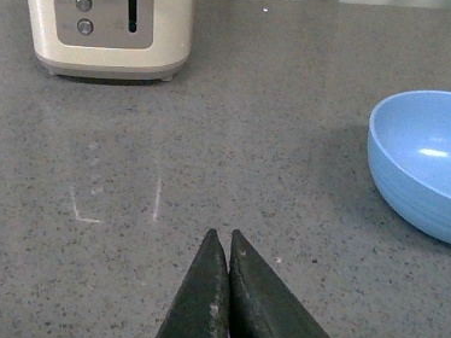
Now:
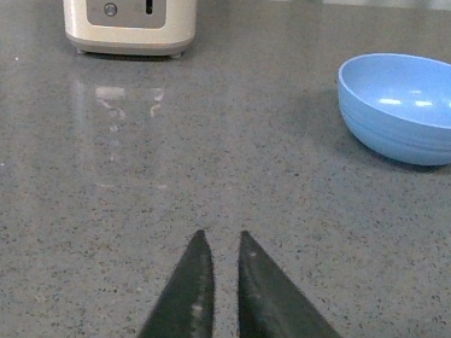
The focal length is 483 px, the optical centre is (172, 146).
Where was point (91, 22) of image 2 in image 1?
[62, 41]
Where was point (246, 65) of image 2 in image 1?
[251, 90]
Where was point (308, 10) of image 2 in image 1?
[322, 11]
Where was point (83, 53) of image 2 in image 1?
[56, 75]
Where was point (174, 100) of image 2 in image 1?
[162, 143]
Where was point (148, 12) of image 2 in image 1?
[132, 30]
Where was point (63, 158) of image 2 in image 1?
[15, 237]
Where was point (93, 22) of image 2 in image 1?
[65, 41]
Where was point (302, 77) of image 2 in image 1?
[317, 107]
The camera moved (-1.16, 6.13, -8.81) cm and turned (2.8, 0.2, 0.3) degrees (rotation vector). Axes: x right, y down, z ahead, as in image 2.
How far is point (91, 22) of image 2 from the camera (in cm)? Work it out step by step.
Match in image 1: (62, 41)
Lens distortion: small
With the camera's turn undone = (62, 41) rotated by (-2.8, -0.2, -0.3) degrees = (61, 66)
Disparity in y = 66 - 22 = 44 px
Pixels from centre = 66 - 146 = -80 px
Depth = (focal length * move down - pixels from centre * move ahead) / disparity = (483 * 6.13 - (-80) * (-8.81)) / 44 = (2960.79 - 704.8) / 44 = 2255.99 / 44 = 51.3 cm
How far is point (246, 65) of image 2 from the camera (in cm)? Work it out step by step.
Match in image 1: (251, 90)
Lens distortion: small
With the camera's turn undone = (251, 90) rotated by (-2.8, -0.2, -0.3) degrees = (249, 113)
Disparity in y = 113 - 65 = 48 px
Pixels from centre = 113 - 146 = -33 px
Depth = (focal length * move down - pixels from centre * move ahead) / disparity = (483 * 6.13 - (-33) * (-8.81)) / 48 = (2960.79 - 290.73) / 48 = 2670.06 / 48 = 55.6 cm
